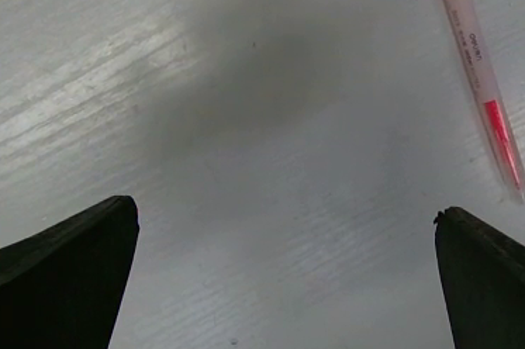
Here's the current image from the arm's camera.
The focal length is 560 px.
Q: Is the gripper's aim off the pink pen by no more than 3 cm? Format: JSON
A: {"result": false}
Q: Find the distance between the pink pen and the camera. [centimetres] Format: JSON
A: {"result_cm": 23.2}
